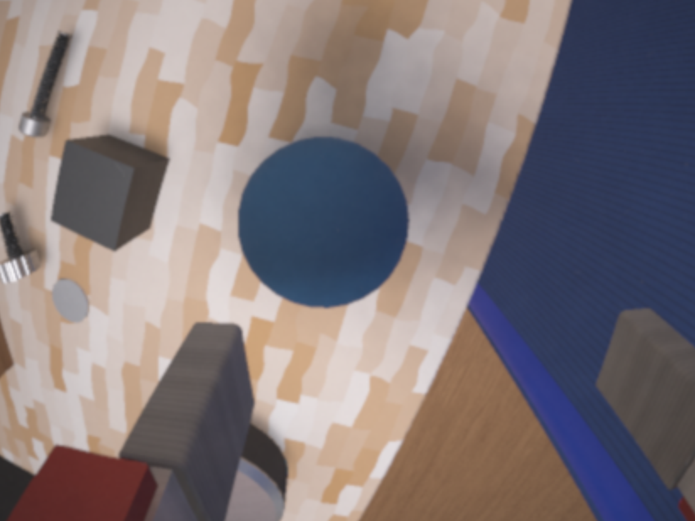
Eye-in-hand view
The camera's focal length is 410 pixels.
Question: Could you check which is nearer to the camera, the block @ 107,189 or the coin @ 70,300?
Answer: The block.

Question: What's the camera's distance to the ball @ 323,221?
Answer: 106 mm.

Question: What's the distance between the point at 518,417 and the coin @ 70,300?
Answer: 1589 mm.

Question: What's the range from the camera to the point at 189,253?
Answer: 166 mm.

